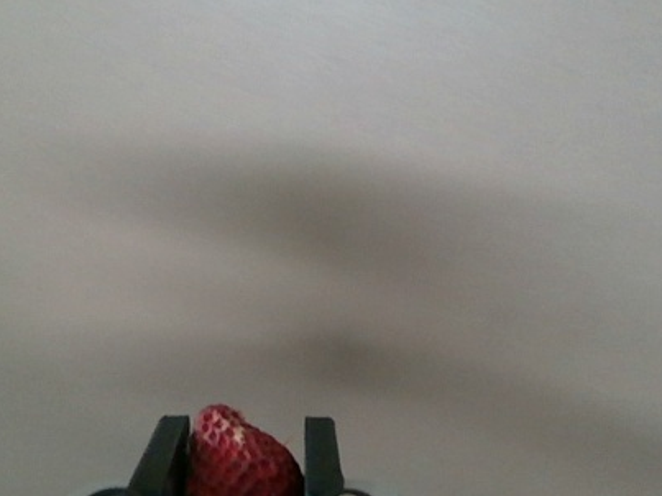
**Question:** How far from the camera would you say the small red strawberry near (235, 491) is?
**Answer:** The small red strawberry near (235, 491) is at a depth of 147mm.

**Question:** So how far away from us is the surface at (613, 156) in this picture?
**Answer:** Measured from the camera, the surface at (613, 156) is 268mm away.

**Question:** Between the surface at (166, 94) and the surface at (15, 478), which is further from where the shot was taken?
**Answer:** Measured from the camera, the farther of the surface at (15, 478) and the surface at (166, 94) is the surface at (15, 478).

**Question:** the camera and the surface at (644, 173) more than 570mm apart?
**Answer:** No

